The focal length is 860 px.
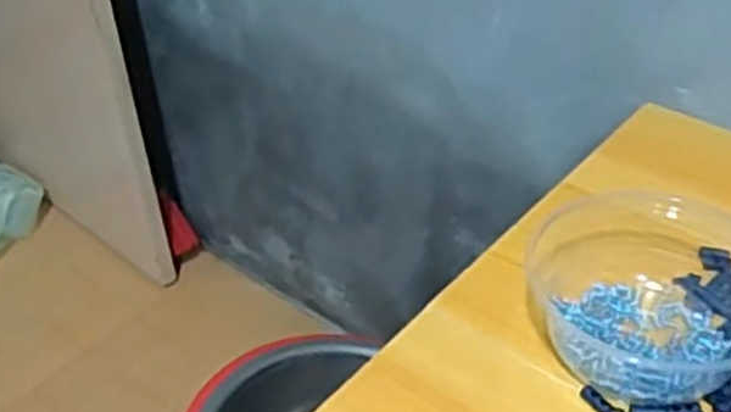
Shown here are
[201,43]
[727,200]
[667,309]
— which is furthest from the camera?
[201,43]

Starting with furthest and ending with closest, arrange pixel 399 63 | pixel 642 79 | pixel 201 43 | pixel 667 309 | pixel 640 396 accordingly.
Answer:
pixel 201 43, pixel 399 63, pixel 642 79, pixel 667 309, pixel 640 396

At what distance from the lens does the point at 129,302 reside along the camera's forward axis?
1234mm

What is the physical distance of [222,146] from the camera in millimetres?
1149

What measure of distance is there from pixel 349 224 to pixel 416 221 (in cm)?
11.3

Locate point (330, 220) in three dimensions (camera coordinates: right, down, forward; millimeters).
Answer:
(-44, 18, 1067)

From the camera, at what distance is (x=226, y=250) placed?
124.7 cm

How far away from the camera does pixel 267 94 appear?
1021 millimetres

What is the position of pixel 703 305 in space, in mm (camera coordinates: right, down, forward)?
(199, 59, 513)

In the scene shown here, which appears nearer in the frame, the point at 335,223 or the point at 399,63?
the point at 399,63

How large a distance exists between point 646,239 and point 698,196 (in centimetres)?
6.9

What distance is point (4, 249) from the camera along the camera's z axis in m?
1.289

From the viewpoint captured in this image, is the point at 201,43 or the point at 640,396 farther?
the point at 201,43

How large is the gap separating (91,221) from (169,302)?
0.644ft

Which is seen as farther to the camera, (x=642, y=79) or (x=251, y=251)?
(x=251, y=251)

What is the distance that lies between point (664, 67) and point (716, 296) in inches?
9.07

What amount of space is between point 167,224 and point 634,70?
727mm

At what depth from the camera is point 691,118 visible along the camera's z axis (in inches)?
25.93

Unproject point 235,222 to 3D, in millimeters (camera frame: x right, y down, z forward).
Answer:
(-184, 24, 1212)

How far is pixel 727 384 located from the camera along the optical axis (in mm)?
459

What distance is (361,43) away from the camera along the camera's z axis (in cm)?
87.8

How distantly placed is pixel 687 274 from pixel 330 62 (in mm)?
491

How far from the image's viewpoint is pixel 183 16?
103.9cm
